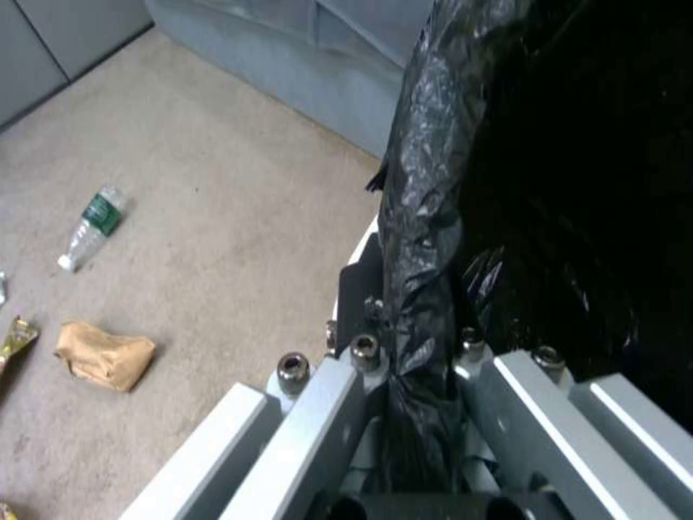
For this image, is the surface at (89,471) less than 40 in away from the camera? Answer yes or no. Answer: Yes.
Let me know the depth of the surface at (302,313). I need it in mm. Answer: Around 578 mm.
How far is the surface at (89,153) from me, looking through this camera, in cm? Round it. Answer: Around 105 cm.
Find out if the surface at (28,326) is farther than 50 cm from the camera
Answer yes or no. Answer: Yes.
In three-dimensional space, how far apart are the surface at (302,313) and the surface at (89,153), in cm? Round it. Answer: Around 91 cm.
